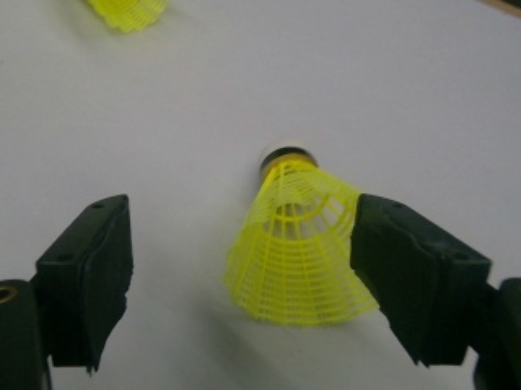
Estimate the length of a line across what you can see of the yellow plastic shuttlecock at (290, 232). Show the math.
Real size ≈ 7.6 cm
Endpoints: (277, 148), (305, 324)
Size in the image = √((305 - 277)² + (324 - 148)²) = 178 px
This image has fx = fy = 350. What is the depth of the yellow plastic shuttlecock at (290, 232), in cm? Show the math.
Distance from the camera = focal length × real size / size in the image = 350 × 7.6 / 178 = 14.9 cm
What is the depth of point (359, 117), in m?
0.221
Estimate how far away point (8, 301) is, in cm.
6.2
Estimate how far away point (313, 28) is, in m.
0.280
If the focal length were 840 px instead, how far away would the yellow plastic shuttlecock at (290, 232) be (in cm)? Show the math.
Distance from the camera = focal length × real size / size in the image = 840 × 7.6 / 178 = 35.9 cm
